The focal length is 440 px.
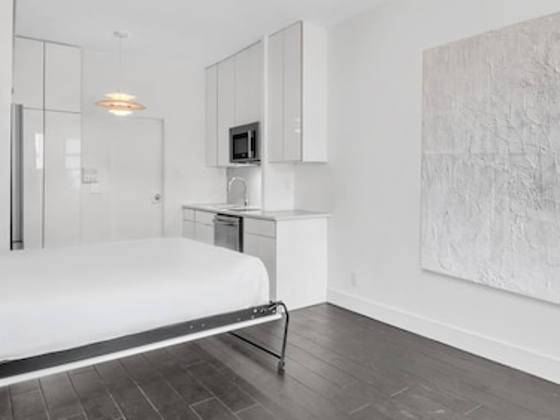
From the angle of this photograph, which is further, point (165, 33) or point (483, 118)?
point (165, 33)

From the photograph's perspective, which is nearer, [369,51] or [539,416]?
[539,416]

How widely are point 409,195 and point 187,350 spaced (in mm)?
2002

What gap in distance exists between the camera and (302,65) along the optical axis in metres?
4.20

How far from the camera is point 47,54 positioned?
202 inches

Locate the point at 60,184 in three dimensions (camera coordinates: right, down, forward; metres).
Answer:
(-2.35, -0.30, 5.28)

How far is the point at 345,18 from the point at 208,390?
3.32 meters

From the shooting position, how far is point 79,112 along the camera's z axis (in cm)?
536

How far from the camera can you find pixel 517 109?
2532mm

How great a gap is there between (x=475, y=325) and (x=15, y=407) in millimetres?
2734

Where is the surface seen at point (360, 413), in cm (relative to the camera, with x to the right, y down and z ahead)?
(43, 104, 228)

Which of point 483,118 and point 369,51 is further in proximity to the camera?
point 369,51

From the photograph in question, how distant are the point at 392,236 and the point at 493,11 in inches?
74.4

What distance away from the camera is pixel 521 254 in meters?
2.56

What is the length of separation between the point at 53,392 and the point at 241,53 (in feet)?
12.7

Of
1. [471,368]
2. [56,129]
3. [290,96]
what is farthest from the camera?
[56,129]

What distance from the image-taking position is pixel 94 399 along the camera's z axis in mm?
2624

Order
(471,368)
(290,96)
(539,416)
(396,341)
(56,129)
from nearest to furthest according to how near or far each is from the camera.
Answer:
1. (539,416)
2. (471,368)
3. (396,341)
4. (290,96)
5. (56,129)

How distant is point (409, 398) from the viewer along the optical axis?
94.4 inches

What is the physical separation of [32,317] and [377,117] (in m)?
2.78

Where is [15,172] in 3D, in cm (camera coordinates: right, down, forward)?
(-263, -40, 496)

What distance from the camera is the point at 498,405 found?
2249mm

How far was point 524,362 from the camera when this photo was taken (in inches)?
103
